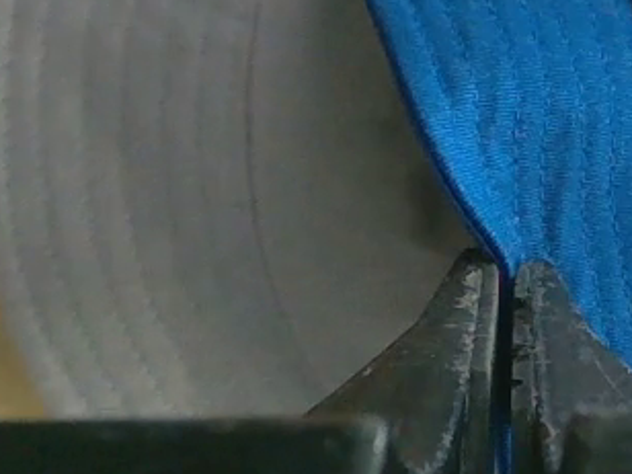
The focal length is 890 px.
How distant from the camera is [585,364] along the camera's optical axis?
9.2 cm

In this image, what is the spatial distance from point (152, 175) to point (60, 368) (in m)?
0.04

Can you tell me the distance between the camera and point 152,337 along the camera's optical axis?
7.26 inches

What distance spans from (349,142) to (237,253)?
31 mm

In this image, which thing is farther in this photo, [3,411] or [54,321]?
[3,411]

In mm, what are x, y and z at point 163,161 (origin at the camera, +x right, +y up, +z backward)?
(-28, 15, -179)

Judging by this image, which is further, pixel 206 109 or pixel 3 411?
pixel 3 411

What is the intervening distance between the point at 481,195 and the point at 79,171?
3.30 inches

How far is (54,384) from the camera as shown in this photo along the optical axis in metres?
0.19

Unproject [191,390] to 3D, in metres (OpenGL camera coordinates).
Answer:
(-0.023, -0.030, -0.184)

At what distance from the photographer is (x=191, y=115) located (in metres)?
0.18

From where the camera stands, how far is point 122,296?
18.4 centimetres

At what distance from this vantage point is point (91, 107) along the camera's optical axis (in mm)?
183

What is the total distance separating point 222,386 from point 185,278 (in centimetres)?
2.2

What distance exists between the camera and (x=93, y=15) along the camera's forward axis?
18.4 cm

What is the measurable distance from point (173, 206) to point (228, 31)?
0.115 ft

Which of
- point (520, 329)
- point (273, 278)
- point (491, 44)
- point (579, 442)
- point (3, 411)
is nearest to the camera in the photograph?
point (579, 442)

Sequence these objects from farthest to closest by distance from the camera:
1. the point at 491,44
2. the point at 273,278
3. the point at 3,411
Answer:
the point at 3,411
the point at 273,278
the point at 491,44

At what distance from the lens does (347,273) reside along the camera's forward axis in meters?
0.17

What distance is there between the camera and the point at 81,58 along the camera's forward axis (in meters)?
0.18

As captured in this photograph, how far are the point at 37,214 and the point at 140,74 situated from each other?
0.03m

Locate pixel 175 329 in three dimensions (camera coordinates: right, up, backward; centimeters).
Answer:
(-2.6, -1.7, -18.3)

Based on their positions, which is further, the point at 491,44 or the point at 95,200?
the point at 95,200
